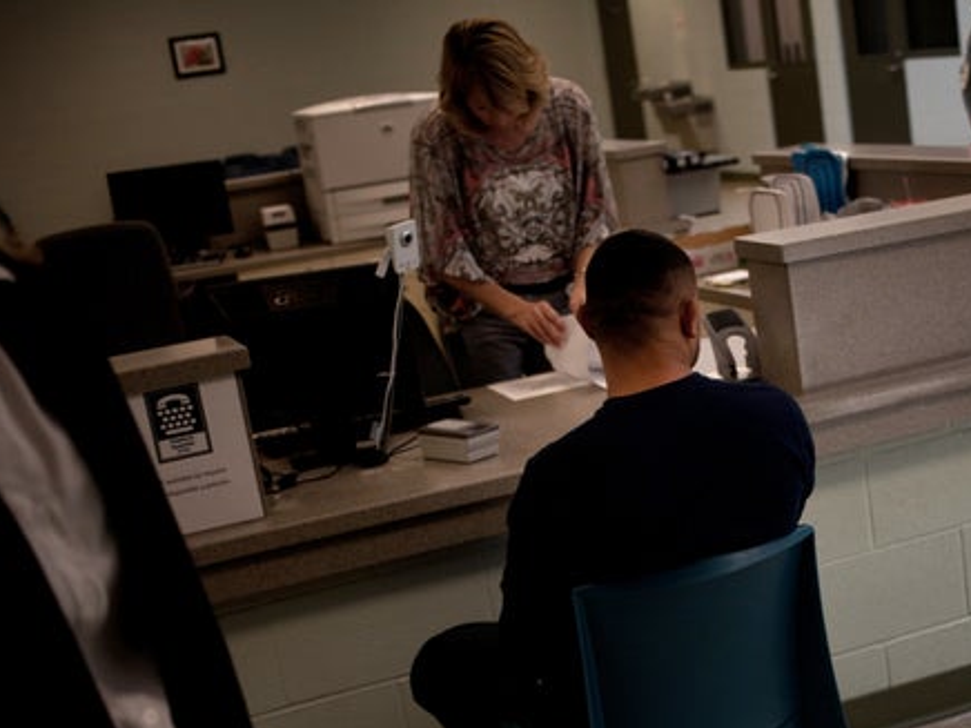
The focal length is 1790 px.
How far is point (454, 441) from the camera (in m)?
3.129
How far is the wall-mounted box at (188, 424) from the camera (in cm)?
284.4
